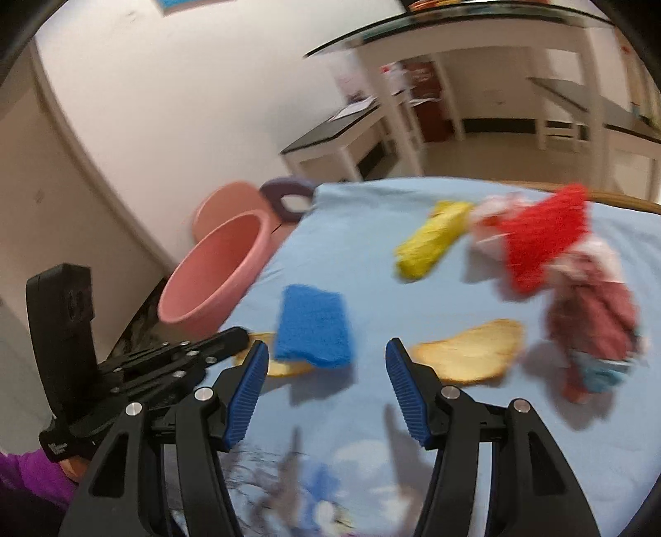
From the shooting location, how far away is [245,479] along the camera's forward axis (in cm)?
14.5

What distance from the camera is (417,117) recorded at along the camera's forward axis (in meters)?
1.36

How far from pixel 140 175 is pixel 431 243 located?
0.85 metres

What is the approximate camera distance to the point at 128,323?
60.34 inches

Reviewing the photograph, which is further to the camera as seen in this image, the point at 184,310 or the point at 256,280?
the point at 184,310

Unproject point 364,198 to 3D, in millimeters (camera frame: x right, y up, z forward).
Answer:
(44, 101, 303)

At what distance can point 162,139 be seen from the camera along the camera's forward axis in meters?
0.62

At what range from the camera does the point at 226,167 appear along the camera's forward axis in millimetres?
836

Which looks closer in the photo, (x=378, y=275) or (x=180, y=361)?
(x=180, y=361)

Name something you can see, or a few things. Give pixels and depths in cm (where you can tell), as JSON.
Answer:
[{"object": "blue foam net", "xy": [314, 326]}, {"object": "pink bucket", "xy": [215, 272], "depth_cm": 45.6}]

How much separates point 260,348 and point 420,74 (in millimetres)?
1759

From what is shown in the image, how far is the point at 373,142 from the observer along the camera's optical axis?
1534 mm

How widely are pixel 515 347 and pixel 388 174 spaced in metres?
1.47

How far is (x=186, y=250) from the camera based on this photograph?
779 mm

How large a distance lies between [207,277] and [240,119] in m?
0.75

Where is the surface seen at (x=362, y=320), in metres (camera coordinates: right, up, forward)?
(0.028, -0.033, 0.208)

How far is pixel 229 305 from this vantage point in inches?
11.17

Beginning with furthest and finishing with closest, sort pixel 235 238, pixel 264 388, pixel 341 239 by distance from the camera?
pixel 235 238, pixel 341 239, pixel 264 388
